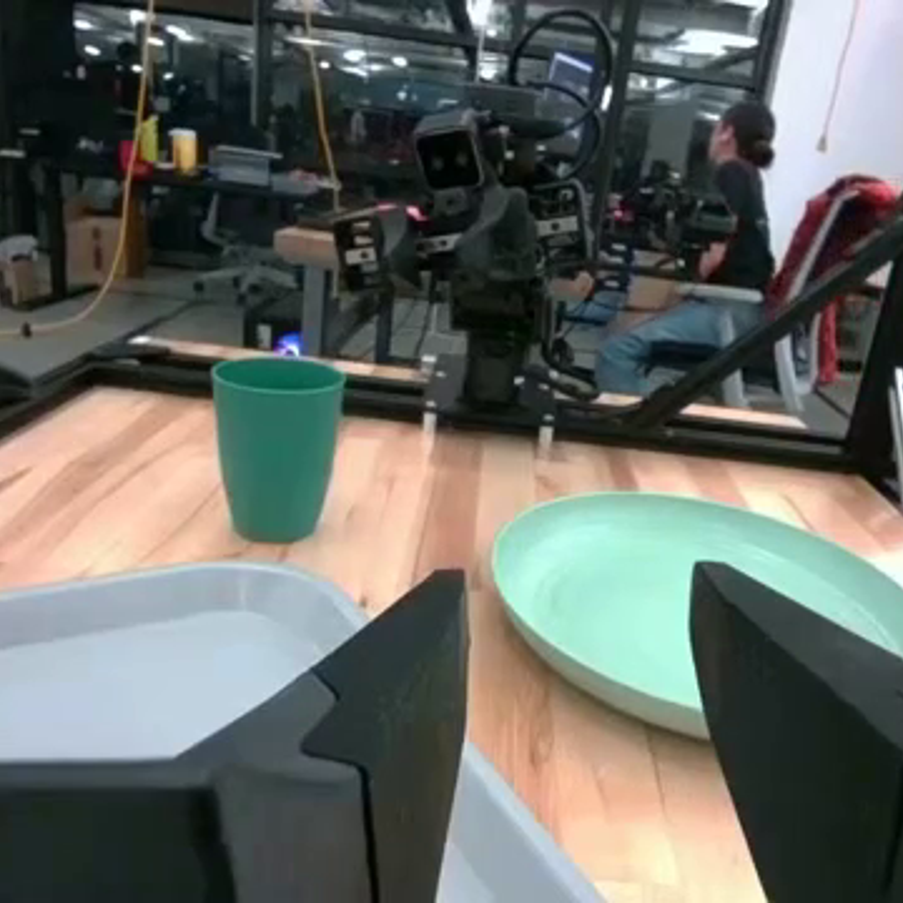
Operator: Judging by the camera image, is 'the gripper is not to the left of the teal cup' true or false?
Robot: true
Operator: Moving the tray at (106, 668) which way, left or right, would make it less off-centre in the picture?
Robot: right
